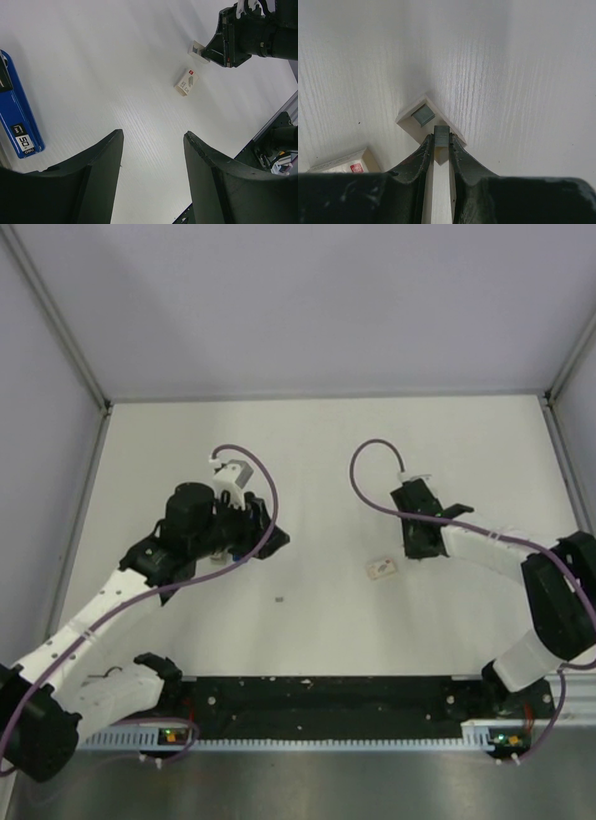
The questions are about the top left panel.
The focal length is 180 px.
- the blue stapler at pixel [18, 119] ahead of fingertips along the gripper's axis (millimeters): 49
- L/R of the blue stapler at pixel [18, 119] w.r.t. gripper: left
